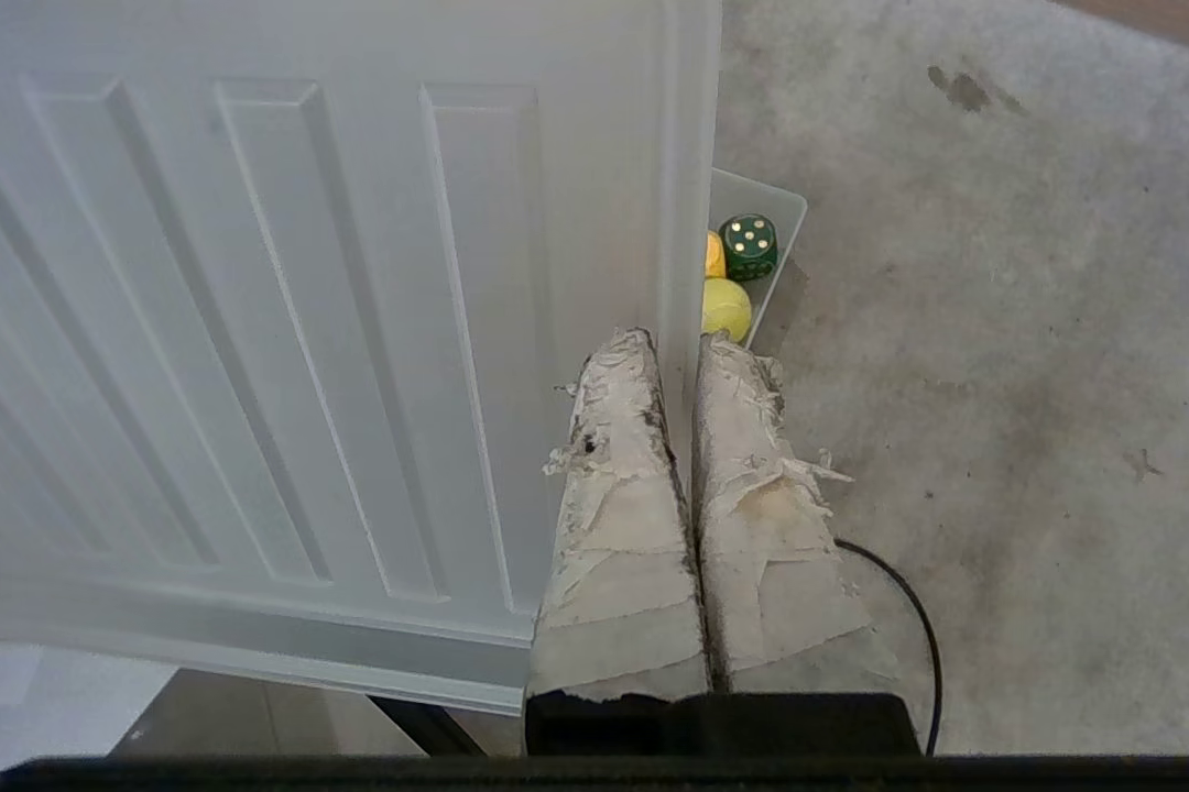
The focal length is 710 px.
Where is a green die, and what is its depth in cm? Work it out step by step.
Location: (749, 232)
Edges: (744, 215), (755, 277)
Span in pixels = sqrt((755 - 744)^2 + (277 - 215)^2) = 63 px
Physical span: about 5.9 cm
Depth = focal length * physical span / span in pixels = 710 * 5.9 / 63 = 66.5 cm
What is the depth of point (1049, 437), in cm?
62.8
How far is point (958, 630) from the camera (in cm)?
58.7
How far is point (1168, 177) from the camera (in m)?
0.69
